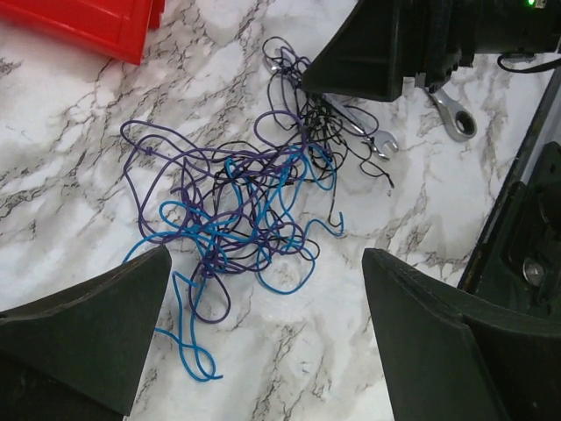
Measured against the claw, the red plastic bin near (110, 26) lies left.
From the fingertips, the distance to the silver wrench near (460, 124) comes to 327 mm.
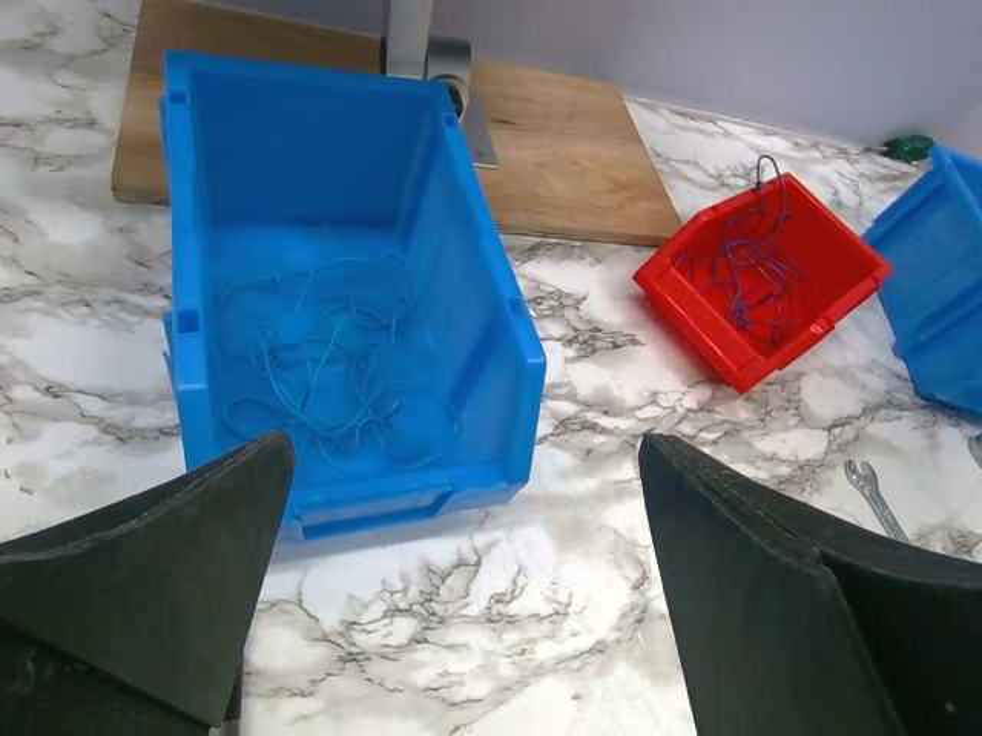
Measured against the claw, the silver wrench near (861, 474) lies right.
